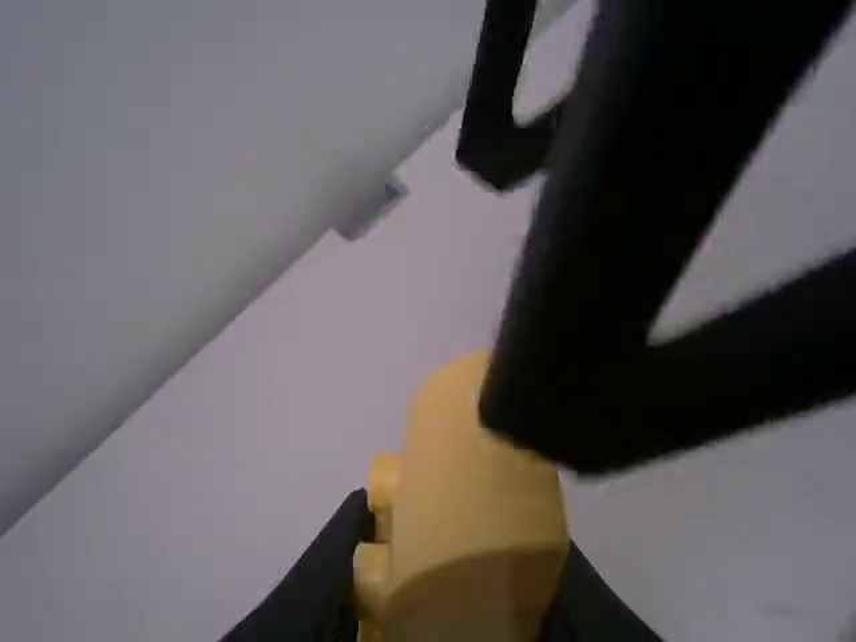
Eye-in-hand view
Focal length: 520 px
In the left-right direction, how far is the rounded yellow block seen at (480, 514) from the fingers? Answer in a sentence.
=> Lining my fingers up with the rounded yellow block seen at (480, 514) takes a sideways move of 0.004 m to the right.
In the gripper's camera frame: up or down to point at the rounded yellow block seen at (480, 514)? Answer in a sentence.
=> In the wrist camera image, pointing straight at the rounded yellow block seen at (480, 514) requires the gripper to move up.
